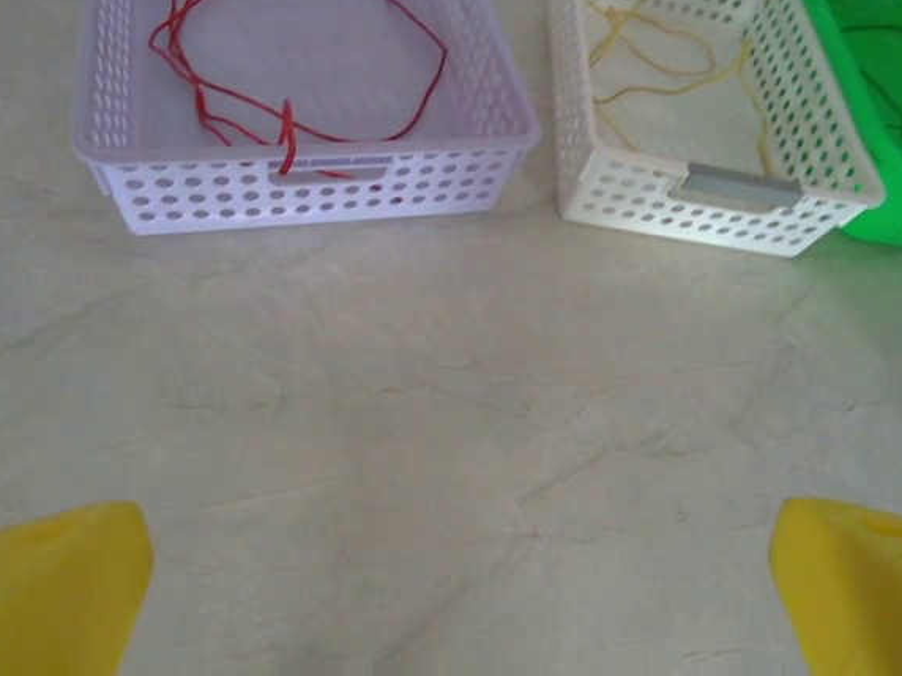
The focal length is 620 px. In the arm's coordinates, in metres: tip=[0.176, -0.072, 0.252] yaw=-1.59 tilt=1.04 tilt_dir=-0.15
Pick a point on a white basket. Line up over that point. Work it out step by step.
White basket: pixel (696, 186)
Going straight down, the gripper lands at: (345, 645)
Gap right in the picture ≈ 0.190 m
Gap up in the picture ≈ 0.248 m
Picture right, in the arm's axes = (cos(yaw), sin(yaw)) = (cos(-1.59), sin(-1.59)) = (-0.019, -1.000)
Picture up, in the arm's axes = (-sin(yaw), cos(yaw)) = (1.000, -0.019)
Move = gap right · picture right + gap up · picture up = 0.190 · (-0.019, -1.000) + 0.248 · (1.000, -0.019) = (0.244, -0.195) m
Target = tip + move = (0.176, -0.072) + (0.244, -0.195) = (0.420, -0.267) m
Distance to move = √(0.244² + (-0.195)²) = 0.312 m
Lined up already (within 0.02 m)? 0.312 ≥ 0.02, so no
